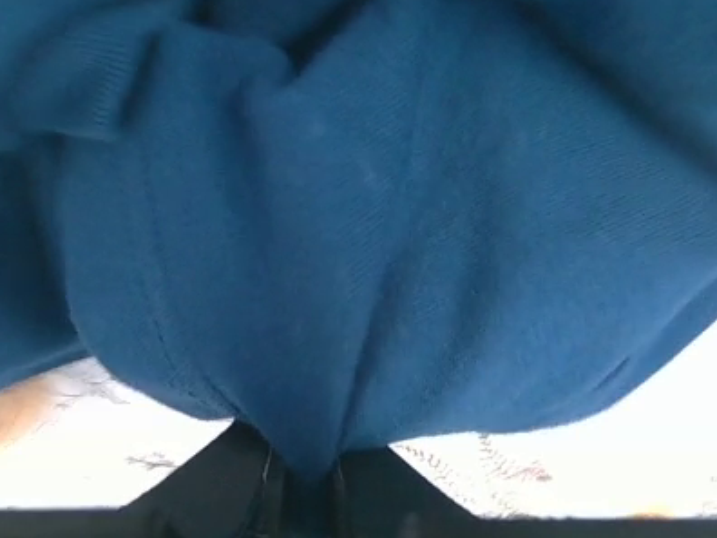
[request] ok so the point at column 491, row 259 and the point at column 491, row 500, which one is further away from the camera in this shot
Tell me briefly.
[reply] The point at column 491, row 500, I'd say.
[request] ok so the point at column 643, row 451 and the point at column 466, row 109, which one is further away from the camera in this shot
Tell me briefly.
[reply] The point at column 643, row 451, I'd say.
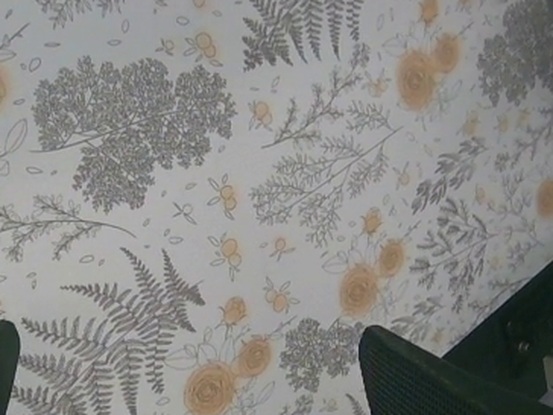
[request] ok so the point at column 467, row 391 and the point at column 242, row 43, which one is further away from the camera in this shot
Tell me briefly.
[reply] The point at column 242, row 43, I'd say.
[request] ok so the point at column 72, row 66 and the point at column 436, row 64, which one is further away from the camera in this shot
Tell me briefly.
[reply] The point at column 436, row 64, I'd say.
